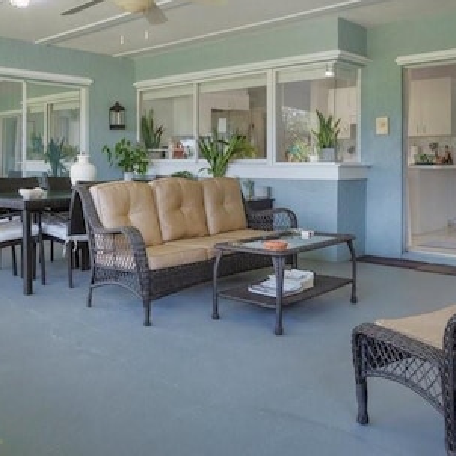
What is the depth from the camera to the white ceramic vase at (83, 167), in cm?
477.0
